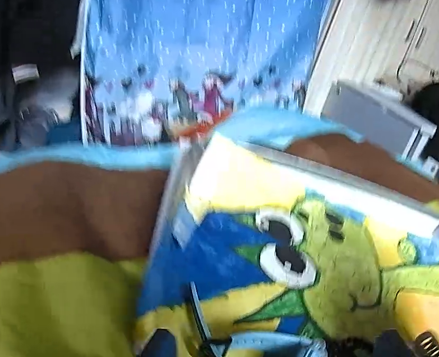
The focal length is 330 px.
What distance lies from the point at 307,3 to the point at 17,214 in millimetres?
851

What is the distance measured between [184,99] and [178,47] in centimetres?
14.8

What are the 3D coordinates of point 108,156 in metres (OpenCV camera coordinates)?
(-0.141, -0.033, 0.396)

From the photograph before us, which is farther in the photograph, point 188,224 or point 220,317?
point 188,224

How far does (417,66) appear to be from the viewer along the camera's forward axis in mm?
962

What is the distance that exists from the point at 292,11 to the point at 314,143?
524 millimetres

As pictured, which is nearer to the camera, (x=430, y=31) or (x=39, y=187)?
(x=39, y=187)

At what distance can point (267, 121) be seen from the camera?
52.7cm

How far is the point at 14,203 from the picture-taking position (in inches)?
9.86

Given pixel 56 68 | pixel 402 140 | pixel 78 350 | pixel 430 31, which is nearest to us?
pixel 78 350

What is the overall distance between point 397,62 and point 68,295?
4.091 ft

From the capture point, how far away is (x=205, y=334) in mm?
185

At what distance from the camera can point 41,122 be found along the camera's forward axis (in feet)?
3.41

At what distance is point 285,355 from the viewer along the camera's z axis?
0.650 ft

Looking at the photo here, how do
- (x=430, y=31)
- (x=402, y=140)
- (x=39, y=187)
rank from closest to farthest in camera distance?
(x=39, y=187) → (x=402, y=140) → (x=430, y=31)

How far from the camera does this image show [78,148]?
397mm

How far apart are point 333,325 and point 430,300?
150 millimetres

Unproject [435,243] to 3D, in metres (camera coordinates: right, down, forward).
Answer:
(0.284, 0.076, 0.356)

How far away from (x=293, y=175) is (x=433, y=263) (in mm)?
216

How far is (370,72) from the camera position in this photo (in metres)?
1.04

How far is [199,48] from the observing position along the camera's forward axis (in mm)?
820

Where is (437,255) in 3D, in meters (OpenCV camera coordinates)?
(0.283, 0.090, 0.345)

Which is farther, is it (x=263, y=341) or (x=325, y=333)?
(x=325, y=333)
